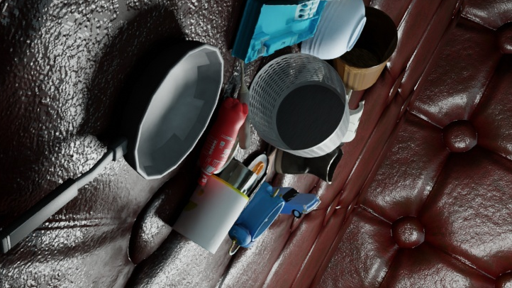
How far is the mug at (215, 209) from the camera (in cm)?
104.4
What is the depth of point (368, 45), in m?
1.280
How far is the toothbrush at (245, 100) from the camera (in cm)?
100.4
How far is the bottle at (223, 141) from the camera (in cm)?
98.7
